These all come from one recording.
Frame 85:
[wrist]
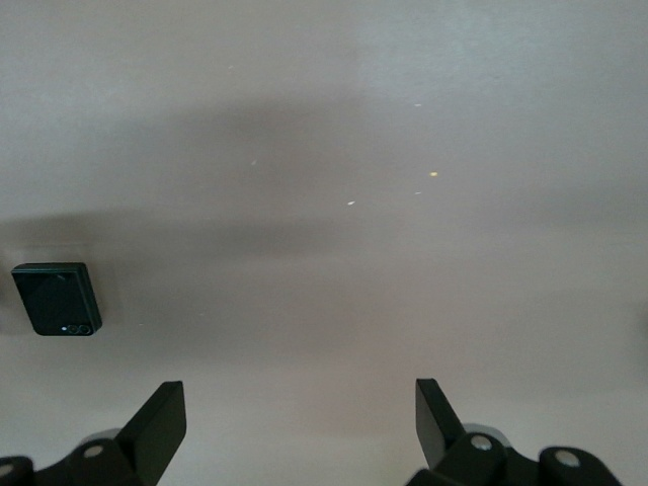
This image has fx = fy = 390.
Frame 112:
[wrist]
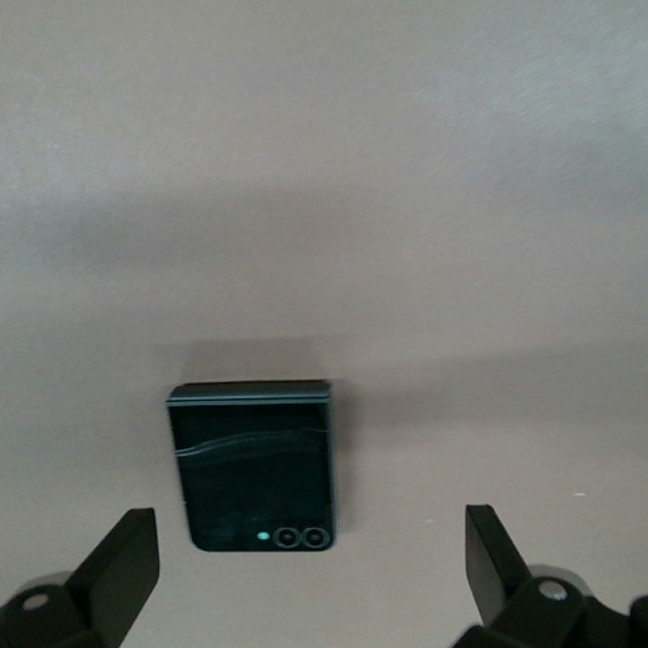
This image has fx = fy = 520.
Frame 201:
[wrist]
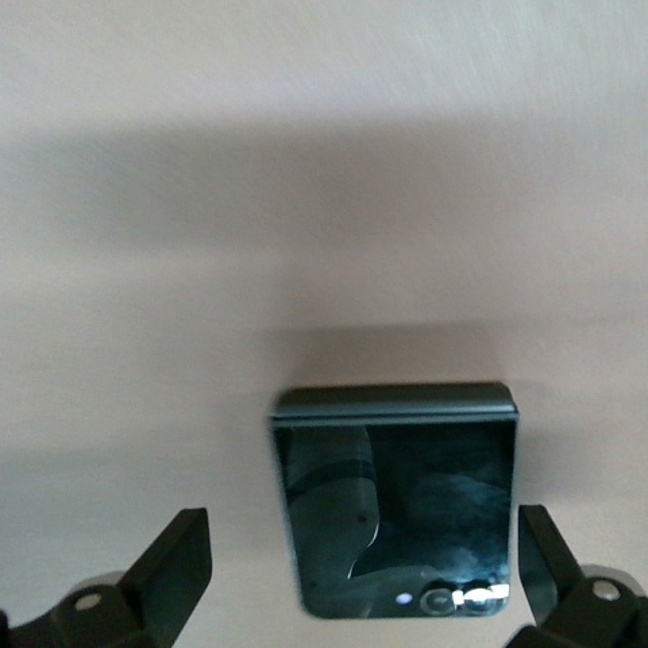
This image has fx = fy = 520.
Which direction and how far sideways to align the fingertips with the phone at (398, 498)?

1.1 cm right

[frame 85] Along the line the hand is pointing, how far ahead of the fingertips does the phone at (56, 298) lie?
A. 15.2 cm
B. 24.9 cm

B

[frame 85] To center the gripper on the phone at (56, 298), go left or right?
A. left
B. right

A

